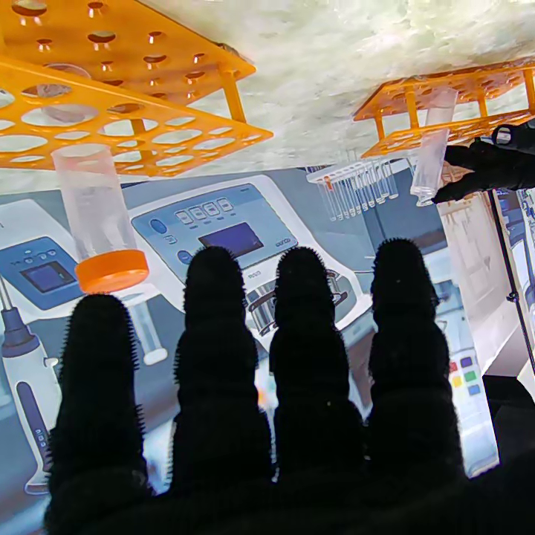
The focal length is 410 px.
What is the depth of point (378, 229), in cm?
126.2
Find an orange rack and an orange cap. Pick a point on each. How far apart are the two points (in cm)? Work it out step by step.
Orange rack: pixel (125, 53), depth ≈ 22.4 cm
Orange cap: pixel (115, 270), depth ≈ 20.6 cm
Offset in the image plane ≈ 12.0 cm
Depth offset = 22.4 - 20.6 = 1.8 cm
Total distance = √(offset in the image plane² + depth offset²) = √(12.0² + 1.8²) = 12.1 cm
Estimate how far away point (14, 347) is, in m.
0.526
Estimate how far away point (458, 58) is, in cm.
39.1
